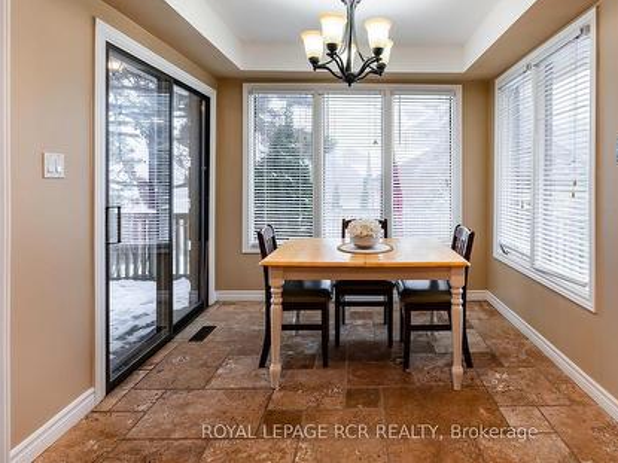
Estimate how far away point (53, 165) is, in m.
2.105
